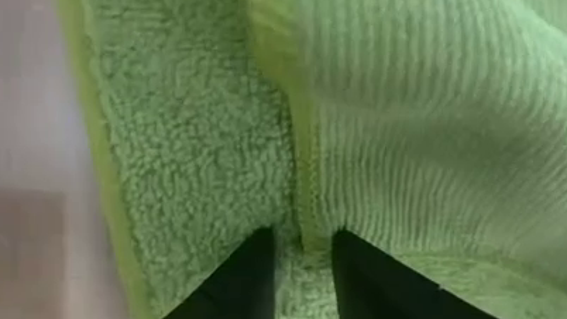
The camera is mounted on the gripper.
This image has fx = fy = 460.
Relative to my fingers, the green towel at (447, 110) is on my right.
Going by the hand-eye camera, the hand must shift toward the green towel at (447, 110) up.
